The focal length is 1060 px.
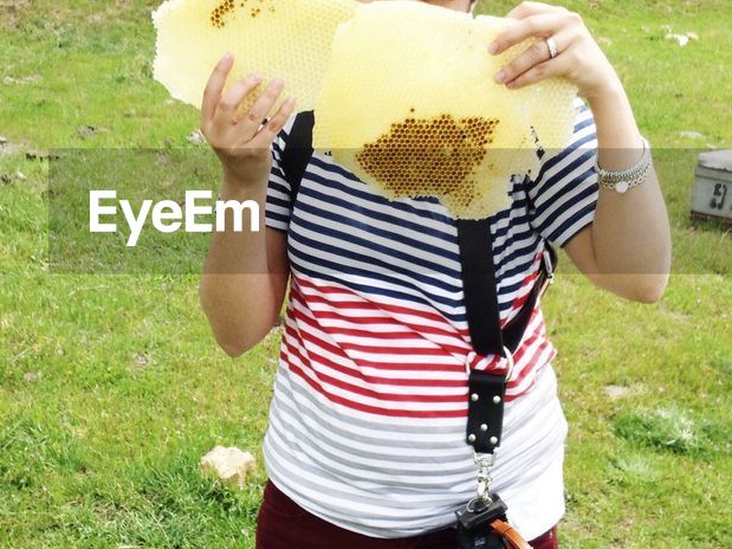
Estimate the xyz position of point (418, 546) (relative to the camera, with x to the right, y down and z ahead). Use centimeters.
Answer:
(11, 58, 234)

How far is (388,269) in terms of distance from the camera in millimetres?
2313

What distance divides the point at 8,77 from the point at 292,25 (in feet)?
34.4

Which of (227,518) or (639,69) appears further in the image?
(639,69)

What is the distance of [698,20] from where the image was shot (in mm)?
20181

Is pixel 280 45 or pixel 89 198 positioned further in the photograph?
pixel 89 198

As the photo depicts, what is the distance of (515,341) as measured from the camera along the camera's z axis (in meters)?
2.32

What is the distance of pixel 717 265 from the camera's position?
8.69 metres

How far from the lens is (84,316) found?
6.58 metres

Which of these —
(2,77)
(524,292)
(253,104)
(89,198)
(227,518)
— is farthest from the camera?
(2,77)

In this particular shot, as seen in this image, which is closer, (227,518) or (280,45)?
(280,45)

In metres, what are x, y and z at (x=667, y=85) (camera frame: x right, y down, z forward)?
(3.96, -2.50, 14.29)

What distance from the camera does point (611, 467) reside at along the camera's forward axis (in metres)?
5.59

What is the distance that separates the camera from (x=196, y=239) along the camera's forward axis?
8089 mm

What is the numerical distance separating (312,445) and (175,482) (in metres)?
2.80

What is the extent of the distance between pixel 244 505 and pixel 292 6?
324cm

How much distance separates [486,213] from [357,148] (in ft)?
1.01

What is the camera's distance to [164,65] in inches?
86.4

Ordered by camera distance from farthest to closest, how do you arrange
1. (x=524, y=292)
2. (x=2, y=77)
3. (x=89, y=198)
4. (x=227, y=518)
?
(x=2, y=77)
(x=89, y=198)
(x=227, y=518)
(x=524, y=292)

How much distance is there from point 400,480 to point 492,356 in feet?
1.07

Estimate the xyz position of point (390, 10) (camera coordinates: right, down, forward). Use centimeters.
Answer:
(5, -51, 203)

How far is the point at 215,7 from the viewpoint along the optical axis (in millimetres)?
2145

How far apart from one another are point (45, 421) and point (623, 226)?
12.8ft
